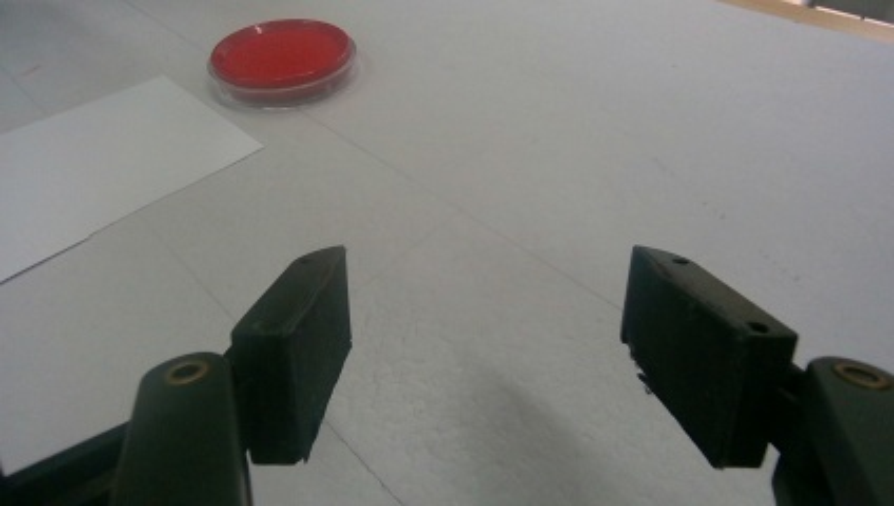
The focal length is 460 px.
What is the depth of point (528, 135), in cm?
22.3
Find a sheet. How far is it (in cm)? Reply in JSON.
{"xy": [95, 159], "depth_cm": 21.1}
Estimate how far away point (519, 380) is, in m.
0.14
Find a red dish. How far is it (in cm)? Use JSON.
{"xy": [281, 55], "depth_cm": 25.3}
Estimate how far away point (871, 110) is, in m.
0.24
